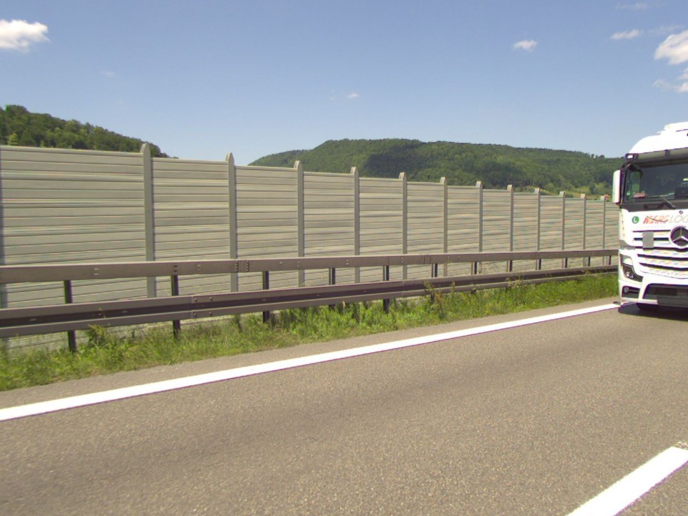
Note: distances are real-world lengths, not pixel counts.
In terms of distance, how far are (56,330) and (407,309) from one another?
5.98m

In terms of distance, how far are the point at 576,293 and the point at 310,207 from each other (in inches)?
269

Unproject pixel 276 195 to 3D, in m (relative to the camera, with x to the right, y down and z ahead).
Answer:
(-1.69, -1.50, 13.77)

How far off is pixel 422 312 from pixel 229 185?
5.72 metres

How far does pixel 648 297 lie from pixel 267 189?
8.62 metres

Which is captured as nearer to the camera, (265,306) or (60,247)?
(265,306)

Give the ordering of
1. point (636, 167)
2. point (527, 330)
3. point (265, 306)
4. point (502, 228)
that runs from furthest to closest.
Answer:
1. point (502, 228)
2. point (636, 167)
3. point (527, 330)
4. point (265, 306)

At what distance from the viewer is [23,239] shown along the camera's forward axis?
10.2 m

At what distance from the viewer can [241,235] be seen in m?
13.2

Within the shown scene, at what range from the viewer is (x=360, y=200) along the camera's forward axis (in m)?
15.6

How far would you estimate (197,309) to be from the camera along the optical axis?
24.0 feet

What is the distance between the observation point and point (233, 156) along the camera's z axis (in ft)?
42.1

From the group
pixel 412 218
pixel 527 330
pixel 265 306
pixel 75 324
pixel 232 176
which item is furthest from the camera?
pixel 412 218

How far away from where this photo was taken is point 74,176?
35.0 feet

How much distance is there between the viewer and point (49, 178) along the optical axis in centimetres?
1036

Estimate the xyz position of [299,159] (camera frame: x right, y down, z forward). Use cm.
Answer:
(-113, -242, 1398)

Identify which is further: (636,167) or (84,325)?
(636,167)

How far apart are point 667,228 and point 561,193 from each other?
1347cm

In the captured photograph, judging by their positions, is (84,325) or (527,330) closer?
(84,325)

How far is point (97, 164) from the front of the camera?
10.9 meters

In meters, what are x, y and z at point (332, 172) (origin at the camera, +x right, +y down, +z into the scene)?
(-0.30, -2.23, 14.87)

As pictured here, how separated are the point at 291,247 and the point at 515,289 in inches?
218

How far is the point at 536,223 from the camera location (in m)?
22.0
